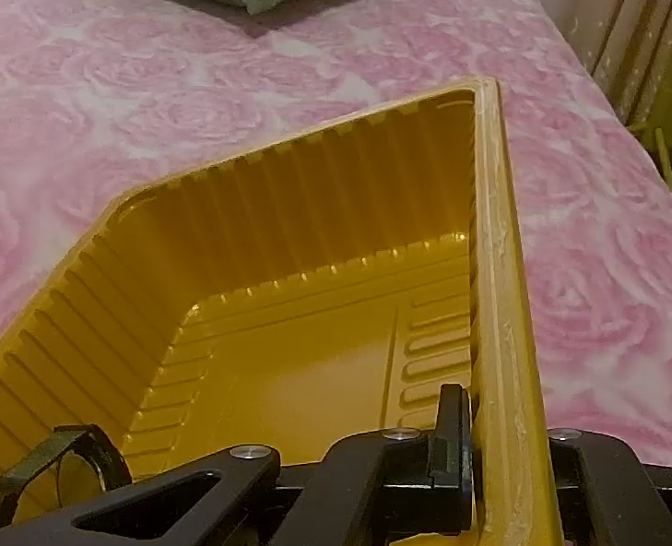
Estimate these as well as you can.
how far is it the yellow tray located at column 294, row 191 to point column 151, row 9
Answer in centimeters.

61.5 centimetres

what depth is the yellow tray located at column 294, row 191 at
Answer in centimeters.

32.9 centimetres

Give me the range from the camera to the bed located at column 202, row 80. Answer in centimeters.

63.4 centimetres

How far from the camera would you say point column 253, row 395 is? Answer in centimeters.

25.5 centimetres

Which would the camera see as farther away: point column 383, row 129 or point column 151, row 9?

point column 151, row 9

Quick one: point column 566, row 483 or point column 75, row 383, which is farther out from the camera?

point column 75, row 383

